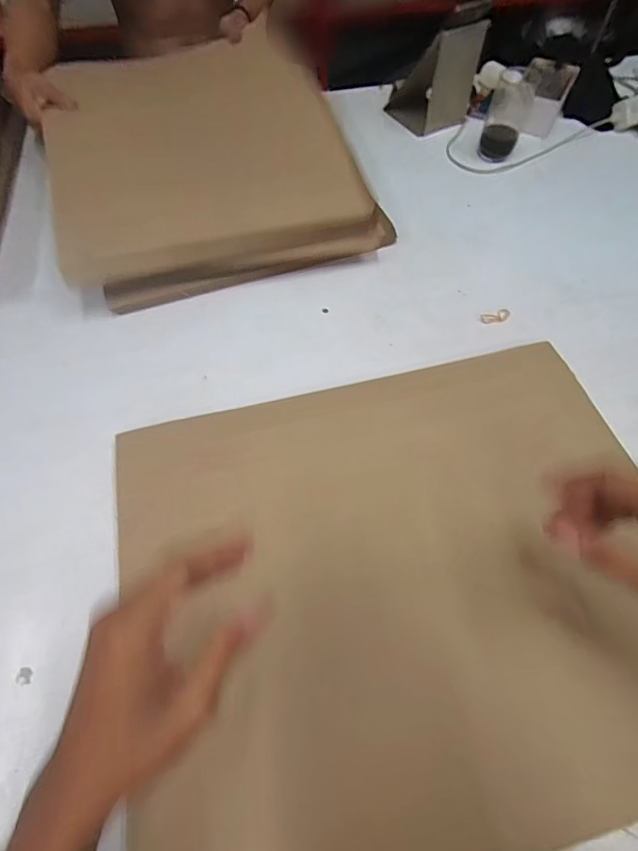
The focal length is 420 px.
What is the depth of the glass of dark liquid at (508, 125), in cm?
74.0
